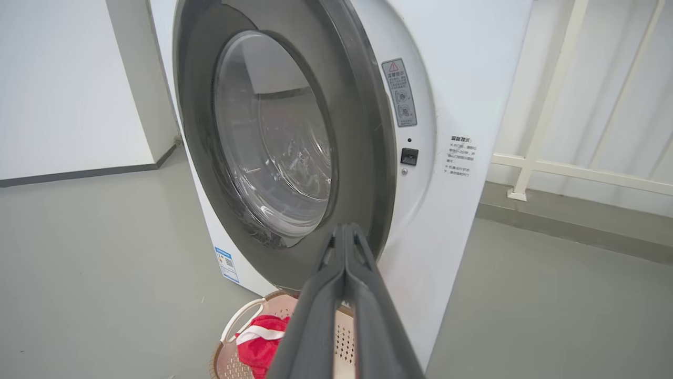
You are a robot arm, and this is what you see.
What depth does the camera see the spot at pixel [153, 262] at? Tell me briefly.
The spot at pixel [153, 262] sits about 90.0 cm away.

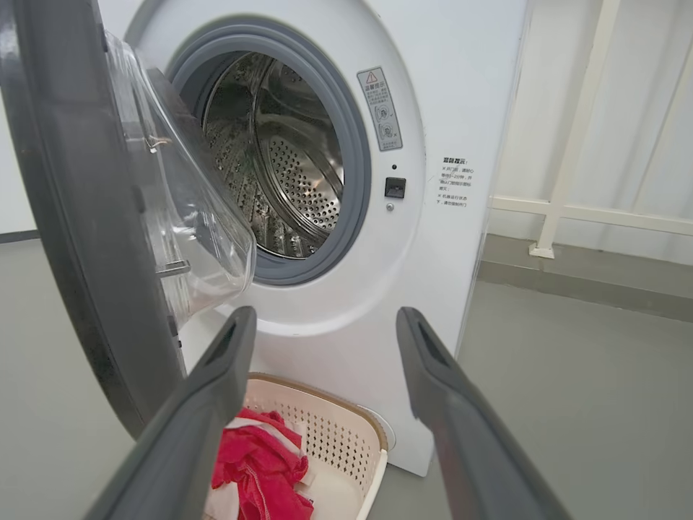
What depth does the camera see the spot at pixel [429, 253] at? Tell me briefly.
The spot at pixel [429, 253] sits about 41.0 cm away.

